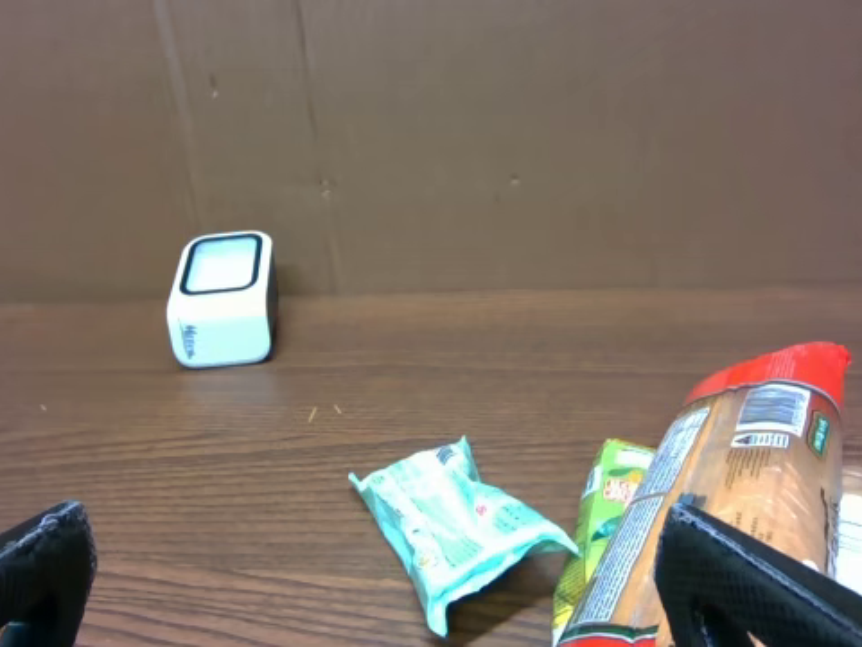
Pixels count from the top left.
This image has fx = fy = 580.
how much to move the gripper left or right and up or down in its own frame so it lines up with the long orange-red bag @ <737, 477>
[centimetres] 15.2 centimetres to the right, then 8.8 centimetres down
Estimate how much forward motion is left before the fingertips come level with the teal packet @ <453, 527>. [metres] 0.152 metres
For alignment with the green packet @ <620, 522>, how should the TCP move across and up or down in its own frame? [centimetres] 10.8 centimetres to the right, then 11.3 centimetres down
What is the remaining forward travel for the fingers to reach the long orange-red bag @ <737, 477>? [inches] 4.8 inches
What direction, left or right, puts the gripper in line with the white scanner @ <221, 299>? left
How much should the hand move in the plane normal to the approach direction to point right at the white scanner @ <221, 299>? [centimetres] 13.3 centimetres to the left, then 12.2 centimetres down
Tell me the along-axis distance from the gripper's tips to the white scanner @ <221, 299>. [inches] 15.6 inches
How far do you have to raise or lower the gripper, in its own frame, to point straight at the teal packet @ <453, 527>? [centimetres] 14.5 centimetres down
